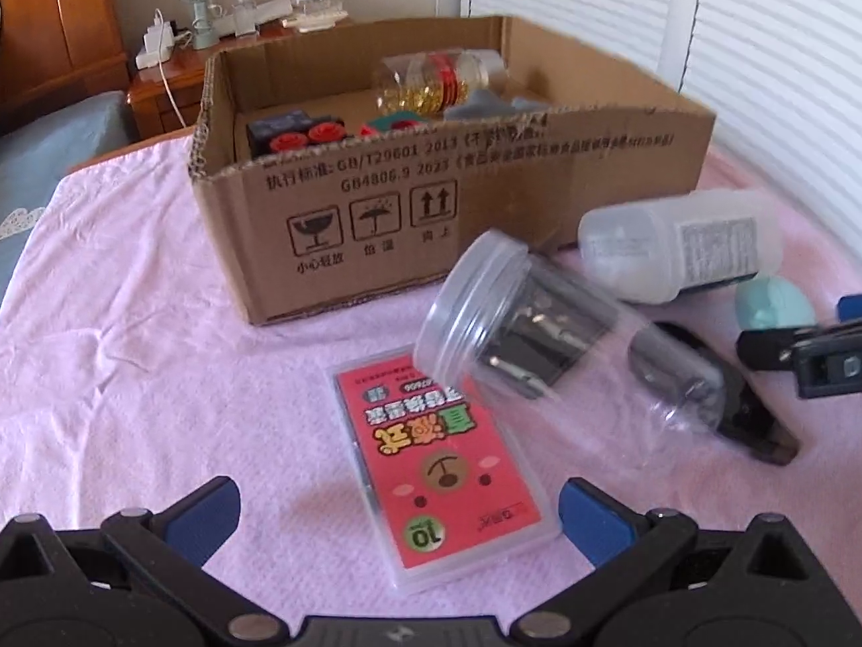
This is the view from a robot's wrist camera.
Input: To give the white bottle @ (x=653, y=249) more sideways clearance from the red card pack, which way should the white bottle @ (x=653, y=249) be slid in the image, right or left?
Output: right
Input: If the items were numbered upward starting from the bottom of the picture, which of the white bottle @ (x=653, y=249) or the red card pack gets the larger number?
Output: the white bottle
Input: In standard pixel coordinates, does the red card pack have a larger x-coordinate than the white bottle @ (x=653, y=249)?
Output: no
